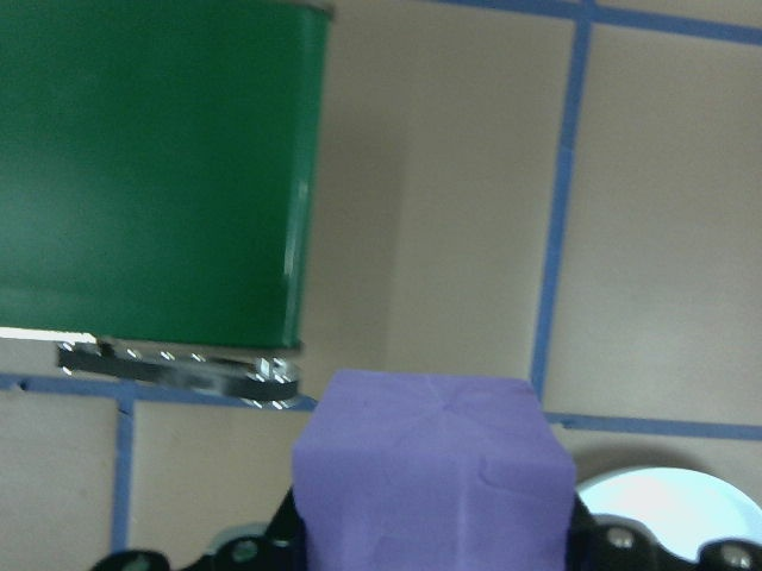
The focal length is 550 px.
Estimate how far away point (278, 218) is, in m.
0.256
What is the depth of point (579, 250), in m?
0.348
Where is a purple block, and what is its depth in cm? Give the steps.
Position in the image: (426, 472)
Endpoints: (293, 470), (574, 470)
Span in the image = 574 - 293 = 281 px
Physical span ~ 6.1 cm
Depth = focal length * physical span / span in the image = 550 * 6.1 / 281 = 11.9 cm
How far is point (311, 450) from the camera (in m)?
0.123
